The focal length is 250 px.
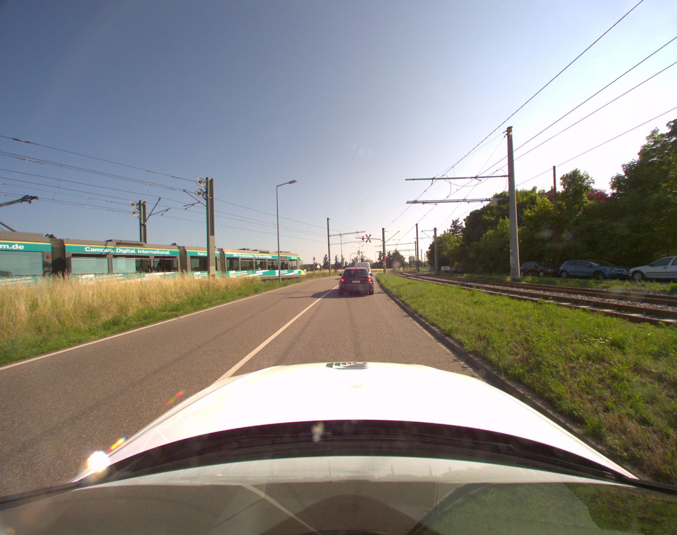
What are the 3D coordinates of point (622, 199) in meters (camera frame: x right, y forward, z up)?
(21.86, 19.80, 5.12)

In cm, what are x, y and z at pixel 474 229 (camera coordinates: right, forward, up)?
(2087, 4012, 576)

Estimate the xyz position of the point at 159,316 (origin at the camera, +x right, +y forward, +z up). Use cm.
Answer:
(-575, 791, -155)

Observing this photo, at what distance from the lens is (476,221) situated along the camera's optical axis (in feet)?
132

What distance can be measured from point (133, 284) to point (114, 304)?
1.78 m

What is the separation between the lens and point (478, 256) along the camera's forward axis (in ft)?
128

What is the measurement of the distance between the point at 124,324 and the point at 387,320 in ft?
23.0

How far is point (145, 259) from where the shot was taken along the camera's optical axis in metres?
17.6

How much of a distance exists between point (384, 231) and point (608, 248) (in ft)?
84.2

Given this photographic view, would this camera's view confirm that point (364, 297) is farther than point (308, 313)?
Yes

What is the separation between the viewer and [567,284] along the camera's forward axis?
525 inches

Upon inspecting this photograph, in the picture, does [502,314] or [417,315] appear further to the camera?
[417,315]

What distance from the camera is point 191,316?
26.4ft

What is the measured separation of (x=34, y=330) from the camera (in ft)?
19.7

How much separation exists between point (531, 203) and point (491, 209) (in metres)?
5.12

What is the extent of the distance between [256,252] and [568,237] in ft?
101

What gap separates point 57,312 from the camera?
6.99 metres

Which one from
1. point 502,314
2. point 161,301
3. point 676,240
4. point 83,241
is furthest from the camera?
point 676,240

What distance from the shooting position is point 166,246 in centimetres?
1899

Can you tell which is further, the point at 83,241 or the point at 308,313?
the point at 83,241

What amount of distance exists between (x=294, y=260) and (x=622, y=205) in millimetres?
32518

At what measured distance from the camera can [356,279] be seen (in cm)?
1267

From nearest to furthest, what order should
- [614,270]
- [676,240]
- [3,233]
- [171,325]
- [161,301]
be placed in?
[171,325] → [161,301] → [3,233] → [614,270] → [676,240]
